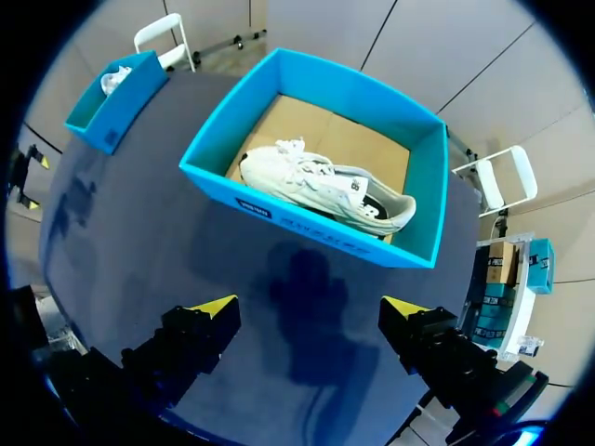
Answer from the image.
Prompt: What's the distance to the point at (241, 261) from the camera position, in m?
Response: Approximately 0.331 m.

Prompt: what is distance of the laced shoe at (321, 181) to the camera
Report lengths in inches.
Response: Approximately 10.3 in.

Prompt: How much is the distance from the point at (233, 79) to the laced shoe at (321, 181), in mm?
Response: Approximately 427 mm.

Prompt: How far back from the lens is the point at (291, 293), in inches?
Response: Approximately 13.2 in.

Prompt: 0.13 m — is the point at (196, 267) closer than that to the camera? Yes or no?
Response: No.

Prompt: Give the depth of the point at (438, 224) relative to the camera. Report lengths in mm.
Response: Approximately 251 mm.

